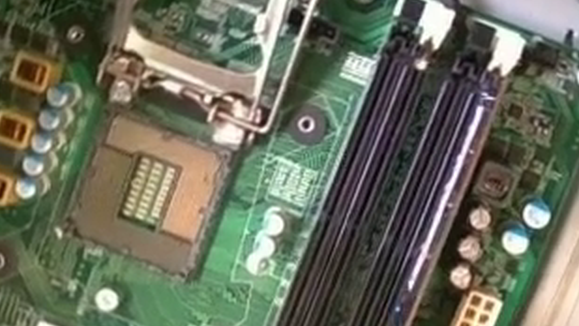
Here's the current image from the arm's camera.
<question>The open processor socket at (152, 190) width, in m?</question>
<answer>Maybe 0.04m.</answer>
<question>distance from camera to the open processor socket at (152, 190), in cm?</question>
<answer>The depth is 23cm.</answer>
